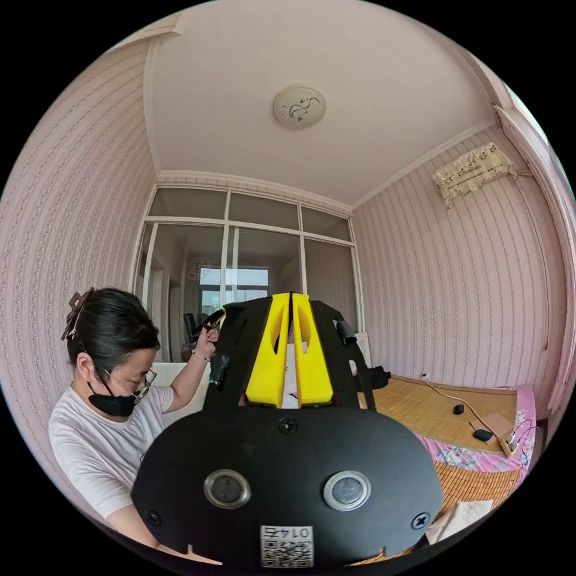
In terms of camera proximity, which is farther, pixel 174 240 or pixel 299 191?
pixel 299 191

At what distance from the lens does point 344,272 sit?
2.357 metres

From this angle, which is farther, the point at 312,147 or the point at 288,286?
the point at 288,286

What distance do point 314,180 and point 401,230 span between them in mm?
1260

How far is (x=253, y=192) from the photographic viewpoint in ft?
5.987

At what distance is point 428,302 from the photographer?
1.422 metres

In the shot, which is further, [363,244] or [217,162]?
[363,244]

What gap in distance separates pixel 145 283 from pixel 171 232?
2.015ft

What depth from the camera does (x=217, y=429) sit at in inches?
1.61

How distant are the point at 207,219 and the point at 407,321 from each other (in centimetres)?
254.9

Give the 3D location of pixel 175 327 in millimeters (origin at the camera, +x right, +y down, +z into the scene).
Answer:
(-1187, 351, 1502)

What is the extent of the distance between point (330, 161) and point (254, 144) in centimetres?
85.9

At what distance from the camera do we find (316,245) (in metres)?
2.210

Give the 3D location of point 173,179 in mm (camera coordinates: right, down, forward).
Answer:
(-1349, -1329, 1402)

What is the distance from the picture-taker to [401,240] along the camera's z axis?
1.711 m

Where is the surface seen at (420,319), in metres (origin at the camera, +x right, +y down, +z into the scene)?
(1.448, 0.284, 1.496)

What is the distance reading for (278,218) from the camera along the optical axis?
200.0 cm

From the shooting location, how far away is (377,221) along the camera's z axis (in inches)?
79.53

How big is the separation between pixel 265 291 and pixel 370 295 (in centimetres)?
140.9

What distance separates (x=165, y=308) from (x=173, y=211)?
1.070 meters

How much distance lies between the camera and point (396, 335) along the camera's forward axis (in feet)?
5.777
